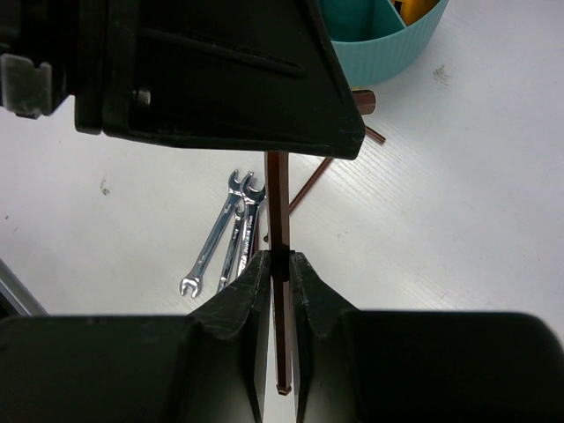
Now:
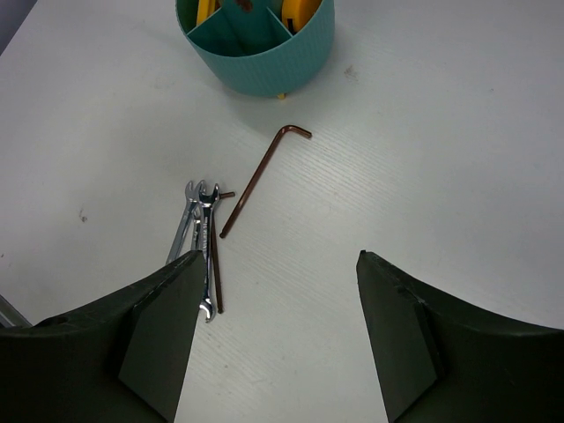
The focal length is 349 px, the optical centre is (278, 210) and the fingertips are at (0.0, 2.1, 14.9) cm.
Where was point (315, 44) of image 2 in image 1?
[415, 39]
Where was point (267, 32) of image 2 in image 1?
[363, 13]
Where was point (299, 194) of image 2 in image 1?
[361, 206]
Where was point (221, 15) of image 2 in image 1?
out of view
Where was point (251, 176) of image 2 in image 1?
[308, 179]
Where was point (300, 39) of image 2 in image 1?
[406, 32]
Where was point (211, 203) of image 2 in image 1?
[259, 200]
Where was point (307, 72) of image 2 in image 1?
[397, 69]
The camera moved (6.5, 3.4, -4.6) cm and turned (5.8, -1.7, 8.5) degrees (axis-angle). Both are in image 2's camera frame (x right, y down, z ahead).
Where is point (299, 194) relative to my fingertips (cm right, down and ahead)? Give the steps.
Match in image 1: (361, 206)
Lens distortion: small
Without the rotation = (361, 206) rotated by (-5.8, 1.7, -8.5) degrees = (373, 228)
Parallax in x = 373 - 299 = 74 px
Pixels from centre = 373 - 278 = 95 px
Depth = (focal length * move right - pixels from centre * move ahead) / parallax = (349 * 6.5 - 95 * (-4.6)) / 74 = (2268.5 - (-437)) / 74 = 2705.5 / 74 = 36.6 cm
Right of the camera = (x - centre x) * depth / focal length = (299 - 278) * 36.6 / 349 = 2.2 cm
Down from the camera = (y - centre y) * depth / focal length = (194 - 210) * 36.6 / 349 = -1.7 cm
From the fingertips = (right, down, depth) - fingertips = (2.2, -1.7, 36.6) - (0.0, 2.1, 14.9) = (2.2, -3.8, 21.7) cm
Between the fingers? no
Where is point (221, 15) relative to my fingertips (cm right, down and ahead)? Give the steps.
Match in image 1: out of view, so can't triangulate
Depth ~ 31.9 cm
Right of the camera ~ -5.3 cm
Down from the camera ~ -18.0 cm
From the fingertips = (right, down, depth) - fingertips = (-5.3, -18.0, 31.9) - (0.0, 2.1, 14.9) = (-5.3, -20.1, 17.0) cm
Between the fingers? no
